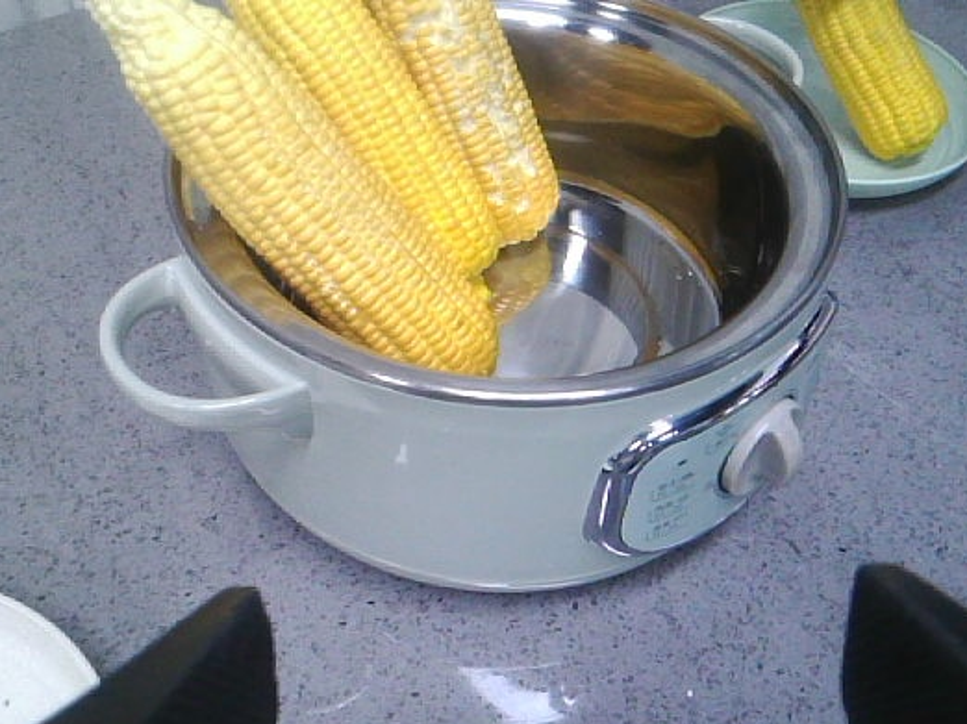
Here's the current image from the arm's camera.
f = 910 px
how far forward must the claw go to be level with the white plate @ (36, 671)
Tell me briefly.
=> Looks like 162mm.
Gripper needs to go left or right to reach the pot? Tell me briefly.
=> Should be right.
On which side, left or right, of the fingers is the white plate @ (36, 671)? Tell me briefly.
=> Confirmed: left.
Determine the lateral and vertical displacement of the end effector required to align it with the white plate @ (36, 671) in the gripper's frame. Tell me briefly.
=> Move 177mm to the left and 129mm down.
